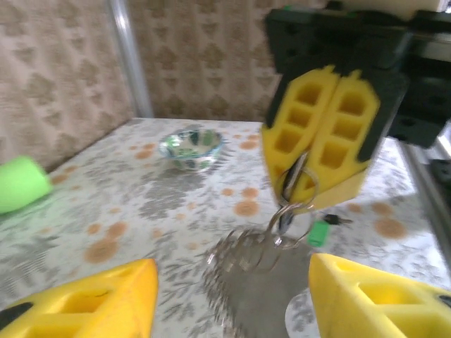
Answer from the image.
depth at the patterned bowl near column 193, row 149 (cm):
58.0
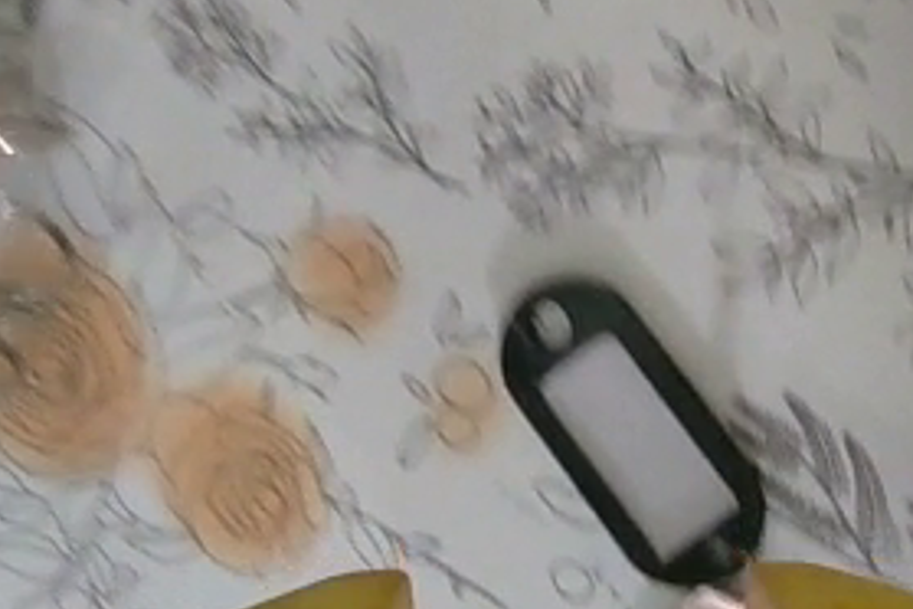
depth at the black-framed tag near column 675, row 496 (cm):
17.9
